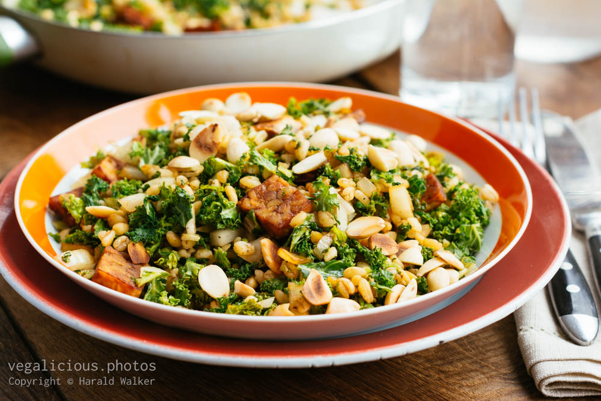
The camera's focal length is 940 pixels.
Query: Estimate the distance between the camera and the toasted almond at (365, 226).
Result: Approximately 0.413 metres.
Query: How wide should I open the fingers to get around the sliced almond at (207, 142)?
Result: Looks like 0.012 metres.
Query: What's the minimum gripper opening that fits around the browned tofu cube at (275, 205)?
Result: That'd be about 0.032 metres.
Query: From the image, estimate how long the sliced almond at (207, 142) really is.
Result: Estimated 0.020 metres.
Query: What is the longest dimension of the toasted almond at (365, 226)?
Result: Probably 0.018 metres.
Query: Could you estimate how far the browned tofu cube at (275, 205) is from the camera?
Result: Somewhere near 0.412 metres.
